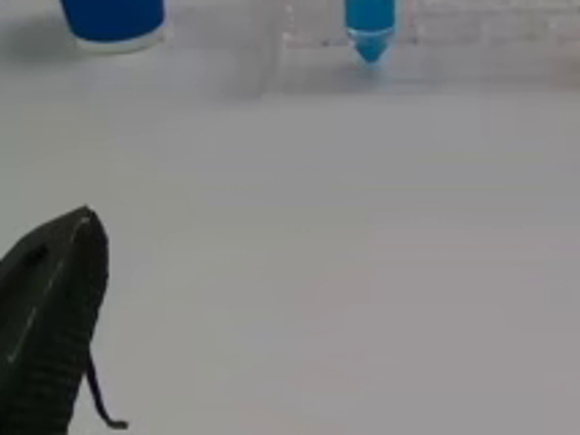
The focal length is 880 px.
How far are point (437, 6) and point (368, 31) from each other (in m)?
0.039

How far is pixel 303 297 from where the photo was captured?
1.194ft

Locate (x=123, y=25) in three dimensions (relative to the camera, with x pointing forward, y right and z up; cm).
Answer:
(54.5, -9.8, 11.4)

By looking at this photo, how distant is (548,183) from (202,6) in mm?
288

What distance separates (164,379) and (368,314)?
0.277 feet

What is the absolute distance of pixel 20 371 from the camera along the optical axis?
3.46 inches

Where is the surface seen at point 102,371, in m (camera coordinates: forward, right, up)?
(0.340, -0.071, -0.059)

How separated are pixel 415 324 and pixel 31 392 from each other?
0.270 m

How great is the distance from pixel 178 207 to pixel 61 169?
0.074 meters

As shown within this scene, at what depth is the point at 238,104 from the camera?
497 millimetres

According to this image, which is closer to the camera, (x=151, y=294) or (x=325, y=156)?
(x=151, y=294)

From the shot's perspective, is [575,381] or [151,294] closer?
[575,381]

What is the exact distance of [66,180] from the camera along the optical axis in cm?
44.7

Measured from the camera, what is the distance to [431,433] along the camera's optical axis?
0.304 metres

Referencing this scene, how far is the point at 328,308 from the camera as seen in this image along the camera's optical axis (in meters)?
0.358

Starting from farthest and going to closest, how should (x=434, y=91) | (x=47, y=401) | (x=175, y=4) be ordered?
(x=175, y=4), (x=434, y=91), (x=47, y=401)

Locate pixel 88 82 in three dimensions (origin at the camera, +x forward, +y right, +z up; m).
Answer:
(0.530, -0.116, 0.078)

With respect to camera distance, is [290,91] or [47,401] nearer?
[47,401]

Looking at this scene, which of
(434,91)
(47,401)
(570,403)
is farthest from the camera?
(434,91)

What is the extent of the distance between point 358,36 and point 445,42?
48mm

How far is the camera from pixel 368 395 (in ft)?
1.050

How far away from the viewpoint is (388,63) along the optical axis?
50.0cm

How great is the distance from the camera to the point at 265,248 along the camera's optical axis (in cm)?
39.1
